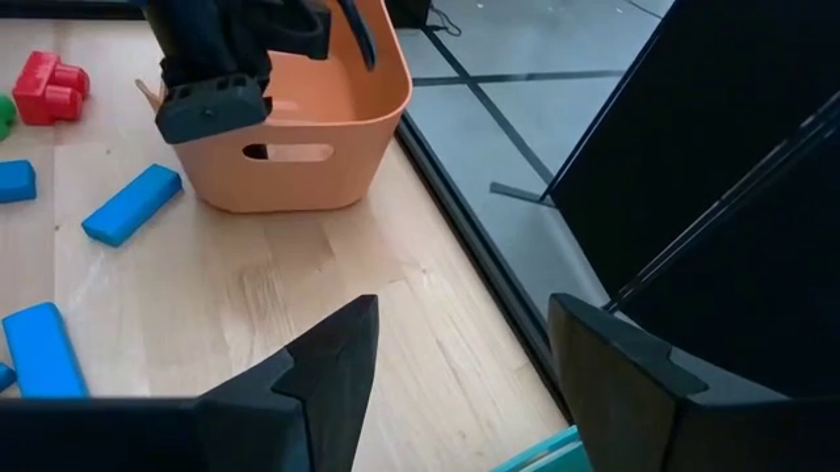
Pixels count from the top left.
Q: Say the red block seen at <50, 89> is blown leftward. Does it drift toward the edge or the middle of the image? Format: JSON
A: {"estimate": "the edge"}
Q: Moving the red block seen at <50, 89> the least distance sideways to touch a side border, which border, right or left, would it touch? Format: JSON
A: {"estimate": "left"}
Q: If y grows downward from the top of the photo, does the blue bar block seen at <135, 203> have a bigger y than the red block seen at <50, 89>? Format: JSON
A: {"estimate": "yes"}
